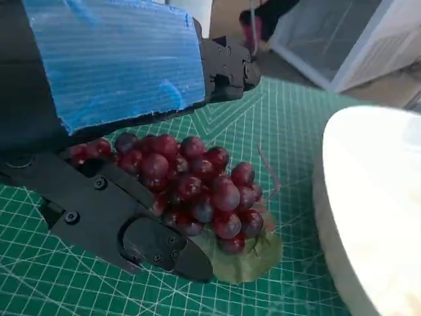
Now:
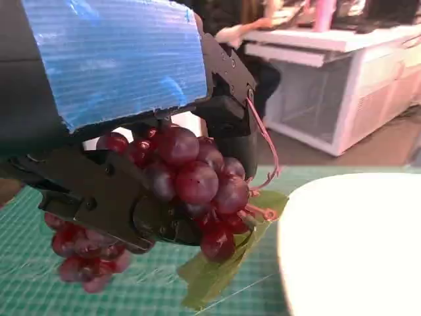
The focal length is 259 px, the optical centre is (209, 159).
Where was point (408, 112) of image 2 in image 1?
[410, 68]
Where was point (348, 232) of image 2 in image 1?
[366, 163]
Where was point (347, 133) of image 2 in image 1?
[349, 75]
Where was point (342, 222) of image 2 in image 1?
[364, 153]
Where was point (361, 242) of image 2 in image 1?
[375, 173]
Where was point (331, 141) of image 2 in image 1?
[331, 79]
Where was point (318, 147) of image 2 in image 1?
[316, 83]
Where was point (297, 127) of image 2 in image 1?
[301, 57]
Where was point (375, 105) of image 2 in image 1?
[386, 51]
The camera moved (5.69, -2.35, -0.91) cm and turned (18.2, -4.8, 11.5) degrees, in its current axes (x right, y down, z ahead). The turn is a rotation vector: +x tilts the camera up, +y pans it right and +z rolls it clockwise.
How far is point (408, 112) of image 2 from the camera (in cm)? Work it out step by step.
Match in image 1: (410, 68)
Lens distortion: small
With the camera's turn undone = (410, 68) rotated by (-18.2, 4.8, -11.5) degrees = (414, 111)
Parallax in x = 414 − 408 = 6 px, too small to triangulate
Depth ≈ 248.7 cm
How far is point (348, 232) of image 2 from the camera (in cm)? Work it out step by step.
Match in image 1: (366, 163)
Lens distortion: small
With the camera's turn undone = (366, 163) rotated by (-18.2, 4.8, -11.5) degrees = (410, 213)
Parallax in x = 410 − 348 = 62 px
Pixels from centre = 410 − 209 = 201 px
Depth = (focal length × move right − pixels from centre × move ahead) / parallax = (259 × 5.69 − 201 × (-0.91)) / 62 = (1473.71 − (-182.91)) / 62 = 1656.62 / 62 = 26.7 cm
